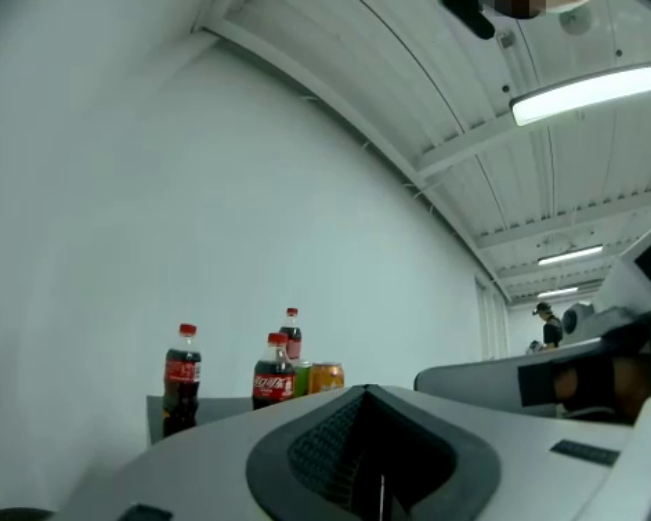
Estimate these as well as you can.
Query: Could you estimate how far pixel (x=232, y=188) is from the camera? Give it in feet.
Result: 2.8 ft
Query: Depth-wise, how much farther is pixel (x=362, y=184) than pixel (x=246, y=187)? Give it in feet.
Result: 1.8 ft
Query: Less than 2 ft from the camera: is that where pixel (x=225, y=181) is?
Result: no
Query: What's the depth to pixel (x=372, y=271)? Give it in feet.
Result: 4.2 ft
